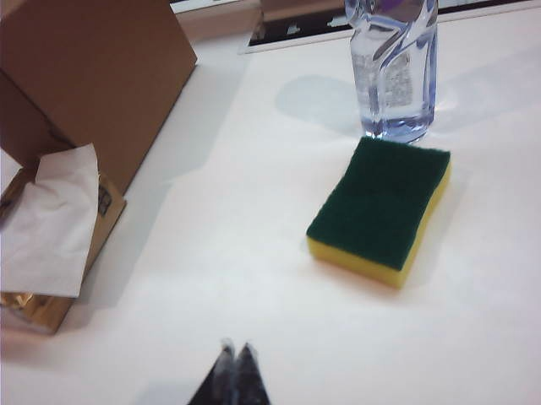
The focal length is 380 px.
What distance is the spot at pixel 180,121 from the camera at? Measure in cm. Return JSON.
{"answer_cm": 45.3}
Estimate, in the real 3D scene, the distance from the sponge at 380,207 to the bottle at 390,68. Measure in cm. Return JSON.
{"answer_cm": 10.0}
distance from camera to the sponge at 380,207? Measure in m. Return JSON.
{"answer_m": 0.269}
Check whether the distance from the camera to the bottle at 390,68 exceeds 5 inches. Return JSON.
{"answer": true}
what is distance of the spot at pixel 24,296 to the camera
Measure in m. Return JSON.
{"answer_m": 0.284}
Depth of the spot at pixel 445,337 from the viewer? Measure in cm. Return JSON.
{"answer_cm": 23.1}
